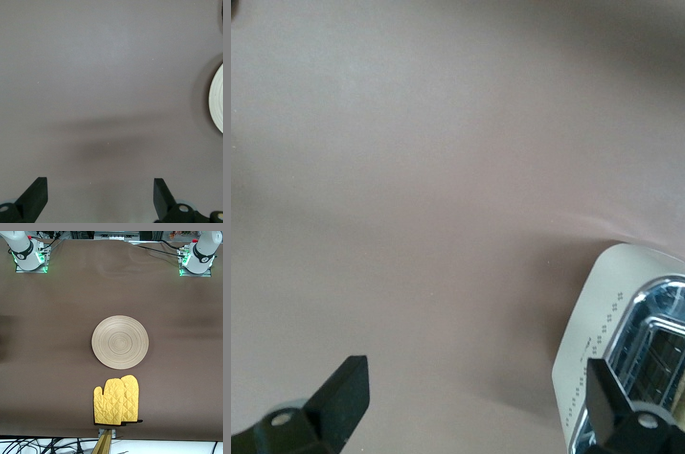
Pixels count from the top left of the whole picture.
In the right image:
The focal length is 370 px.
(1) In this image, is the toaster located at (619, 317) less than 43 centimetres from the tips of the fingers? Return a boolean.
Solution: true
